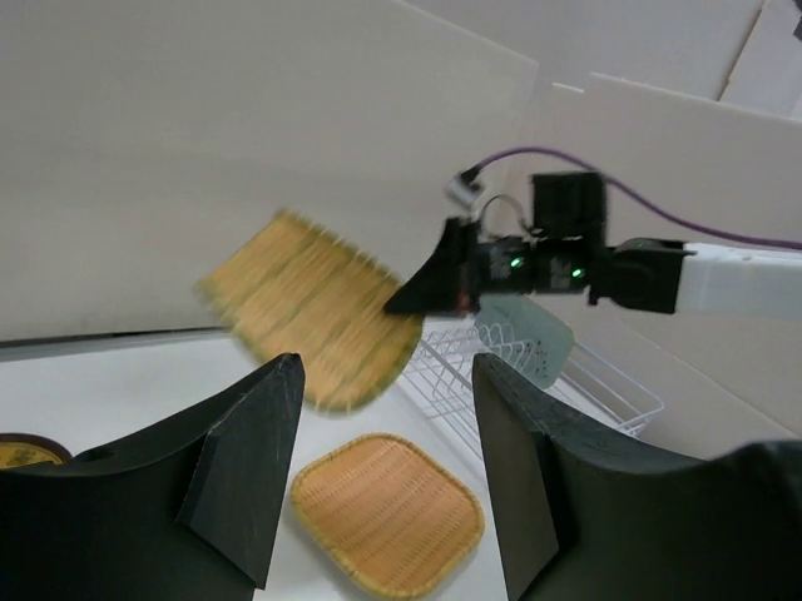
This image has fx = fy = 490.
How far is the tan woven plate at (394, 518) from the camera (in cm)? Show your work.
True span ≈ 19.7 cm
Opposite edges: (329, 453), (449, 573)
Span in the image = sqrt((449 - 329)^2 + (573 - 453)^2) = 170 px
Distance = focal length * true span / span in the image = 490 * 19.7 / 170 = 56.8 cm
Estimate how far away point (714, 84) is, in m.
1.471
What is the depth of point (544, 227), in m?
0.482
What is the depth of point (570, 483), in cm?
6.3
